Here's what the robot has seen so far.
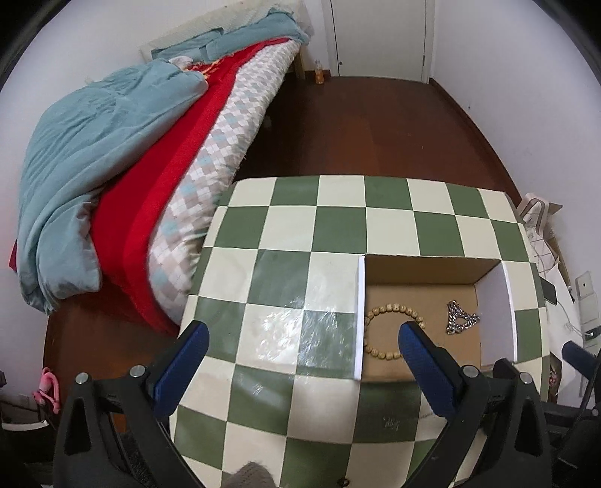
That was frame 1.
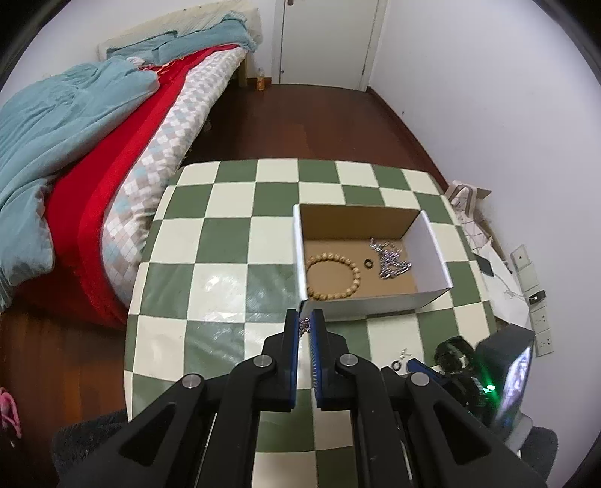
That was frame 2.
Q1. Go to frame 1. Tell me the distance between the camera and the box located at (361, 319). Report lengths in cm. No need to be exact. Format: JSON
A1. {"value_cm": 19}

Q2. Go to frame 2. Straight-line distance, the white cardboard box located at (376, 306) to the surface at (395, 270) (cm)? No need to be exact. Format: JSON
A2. {"value_cm": 9}

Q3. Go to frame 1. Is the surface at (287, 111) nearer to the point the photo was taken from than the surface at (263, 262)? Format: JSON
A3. {"value": false}

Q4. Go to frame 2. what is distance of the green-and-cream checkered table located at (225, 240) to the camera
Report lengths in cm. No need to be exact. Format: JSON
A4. {"value_cm": 32}

